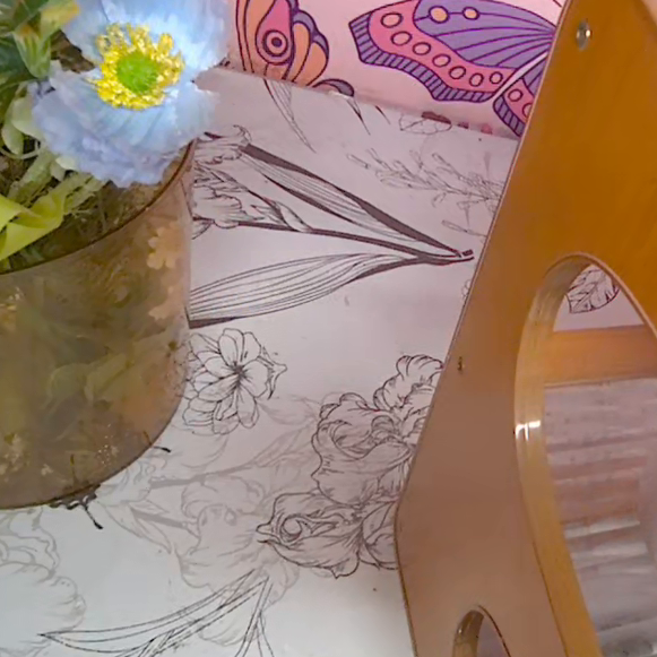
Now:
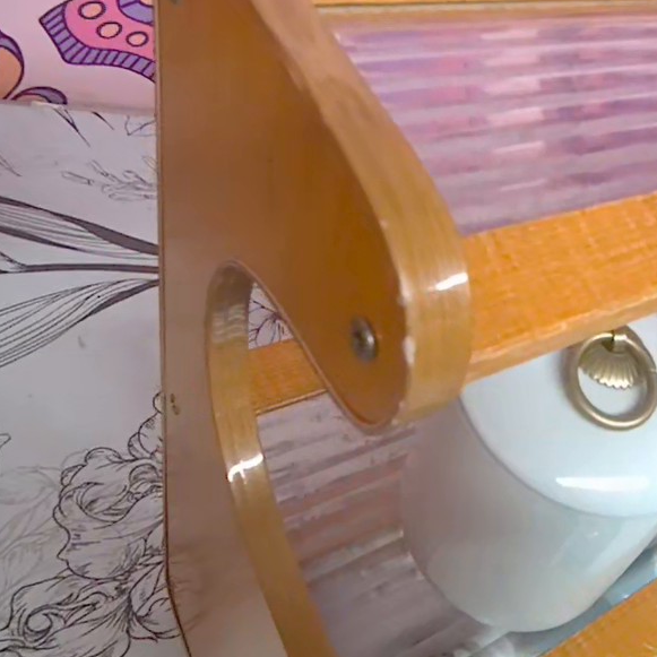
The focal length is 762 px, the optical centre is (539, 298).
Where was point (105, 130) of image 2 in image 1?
[383, 123]
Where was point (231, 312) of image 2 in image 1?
[549, 298]
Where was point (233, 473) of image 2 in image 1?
[518, 430]
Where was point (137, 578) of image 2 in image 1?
[369, 511]
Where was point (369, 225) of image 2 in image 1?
out of view
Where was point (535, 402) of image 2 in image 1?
out of view
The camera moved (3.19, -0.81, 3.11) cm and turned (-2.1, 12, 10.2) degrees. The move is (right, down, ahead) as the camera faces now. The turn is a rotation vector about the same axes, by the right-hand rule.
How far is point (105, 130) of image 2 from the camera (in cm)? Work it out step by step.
Match in image 1: (383, 123)
Lens distortion: small, but non-square pixels can throw off triangulation
Estimated depth ≈ 50.6 cm
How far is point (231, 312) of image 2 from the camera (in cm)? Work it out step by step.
Match in image 1: (549, 298)
Lens distortion: small
Corrected for the turn = (549, 298) rotated by (2.1, -12, -10.2) degrees = (386, 282)
Shift in x = 386 - 231 = 155 px
Pixels from centre = 386 - 539 = -153 px
Depth = (focal length × move right - pixels from centre × move ahead) / shift = (762 × 3.19 - (-153) × 3.11) / 155 = (2430.78 - (-475.83)) / 155 = 2906.61 / 155 = 18.8 cm
